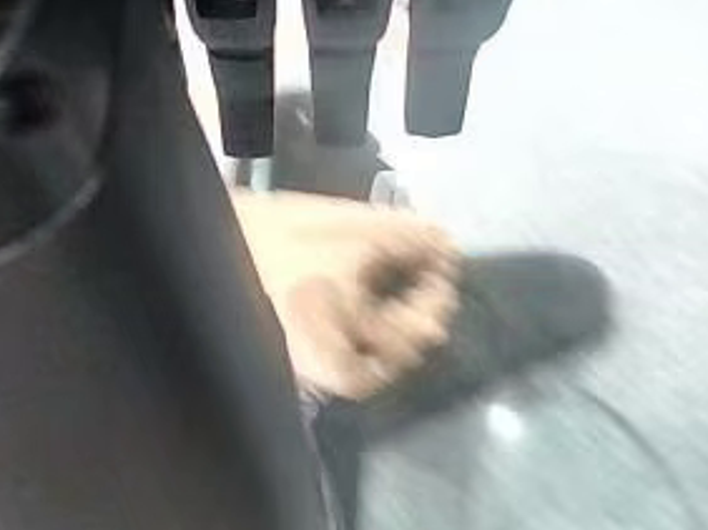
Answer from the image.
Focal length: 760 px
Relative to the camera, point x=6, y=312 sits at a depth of 64 mm.
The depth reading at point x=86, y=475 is 80 mm.
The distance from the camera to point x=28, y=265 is 62 mm.
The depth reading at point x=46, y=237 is 62 mm.
